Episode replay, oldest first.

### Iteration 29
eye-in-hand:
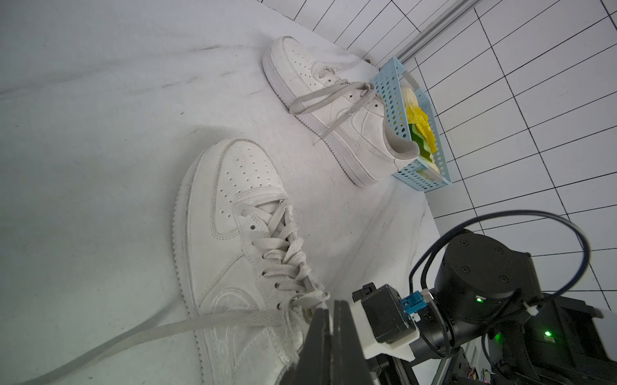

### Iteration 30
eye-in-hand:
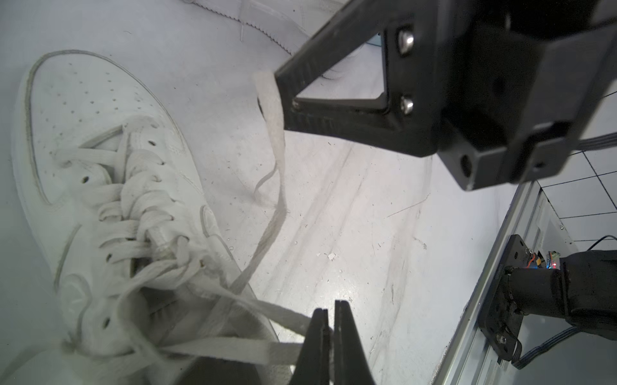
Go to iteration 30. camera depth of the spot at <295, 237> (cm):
22.0
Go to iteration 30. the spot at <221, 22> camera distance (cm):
23.7
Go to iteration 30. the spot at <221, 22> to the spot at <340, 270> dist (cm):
28.5
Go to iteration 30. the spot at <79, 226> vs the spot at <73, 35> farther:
spot at <73, 35>
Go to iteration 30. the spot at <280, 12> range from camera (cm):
22.6
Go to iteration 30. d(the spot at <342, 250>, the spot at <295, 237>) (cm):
5.7
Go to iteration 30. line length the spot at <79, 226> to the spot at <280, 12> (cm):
24.0
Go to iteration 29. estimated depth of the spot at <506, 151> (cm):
53.1
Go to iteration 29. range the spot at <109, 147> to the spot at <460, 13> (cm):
76.0
